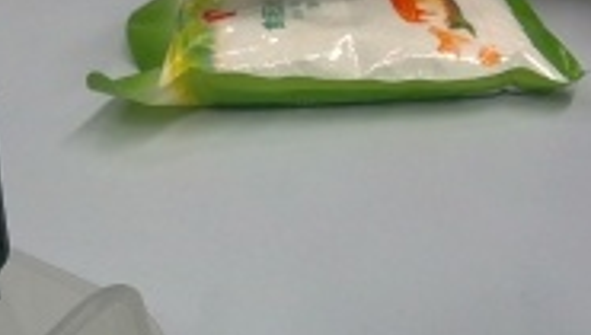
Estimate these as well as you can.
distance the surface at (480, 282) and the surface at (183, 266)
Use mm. 102
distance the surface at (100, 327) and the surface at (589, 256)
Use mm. 180
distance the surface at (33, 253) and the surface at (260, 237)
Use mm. 85
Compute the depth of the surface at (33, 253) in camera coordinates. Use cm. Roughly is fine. 26
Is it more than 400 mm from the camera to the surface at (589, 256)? no
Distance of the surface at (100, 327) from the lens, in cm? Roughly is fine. 12
